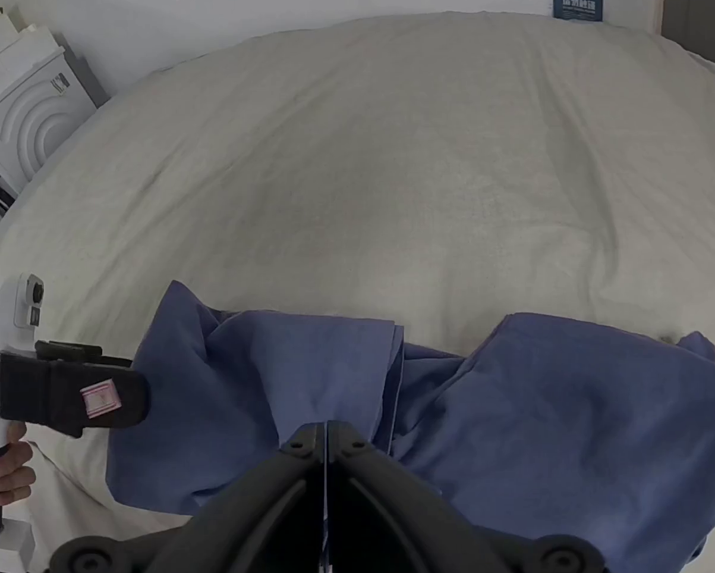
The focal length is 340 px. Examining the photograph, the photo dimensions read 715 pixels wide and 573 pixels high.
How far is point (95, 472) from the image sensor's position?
21.4cm

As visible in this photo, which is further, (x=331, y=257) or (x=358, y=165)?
(x=358, y=165)

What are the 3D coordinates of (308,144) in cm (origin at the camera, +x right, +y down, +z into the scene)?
(-5.7, -17.4, 38.5)

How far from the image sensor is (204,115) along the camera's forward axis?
1.705 feet

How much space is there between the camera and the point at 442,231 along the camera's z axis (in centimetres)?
28.0

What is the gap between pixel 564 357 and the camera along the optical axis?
0.574 ft

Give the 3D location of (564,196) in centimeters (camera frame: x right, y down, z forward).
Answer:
(19.7, -8.3, 27.6)

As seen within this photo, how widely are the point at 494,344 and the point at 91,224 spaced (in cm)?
55.9

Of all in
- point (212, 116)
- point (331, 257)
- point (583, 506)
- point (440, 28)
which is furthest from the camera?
point (440, 28)

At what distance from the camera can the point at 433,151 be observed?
0.34m

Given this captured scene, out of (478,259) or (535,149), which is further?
(535,149)

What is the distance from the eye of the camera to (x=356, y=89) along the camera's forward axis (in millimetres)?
451

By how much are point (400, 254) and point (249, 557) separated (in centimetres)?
24.7

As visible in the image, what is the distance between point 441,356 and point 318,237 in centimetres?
15.3

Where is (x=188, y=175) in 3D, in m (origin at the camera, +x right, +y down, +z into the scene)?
(-0.228, -0.153, 0.406)

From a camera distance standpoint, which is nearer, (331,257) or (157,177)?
(331,257)

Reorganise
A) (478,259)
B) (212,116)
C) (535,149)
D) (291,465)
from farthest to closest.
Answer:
1. (212,116)
2. (535,149)
3. (478,259)
4. (291,465)

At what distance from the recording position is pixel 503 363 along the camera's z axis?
0.19 meters

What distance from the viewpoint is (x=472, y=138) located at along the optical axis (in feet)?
1.12

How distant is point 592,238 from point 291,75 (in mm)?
563

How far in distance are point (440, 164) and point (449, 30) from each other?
0.52m

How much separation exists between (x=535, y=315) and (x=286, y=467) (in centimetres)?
19.3

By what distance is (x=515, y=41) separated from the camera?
501 mm
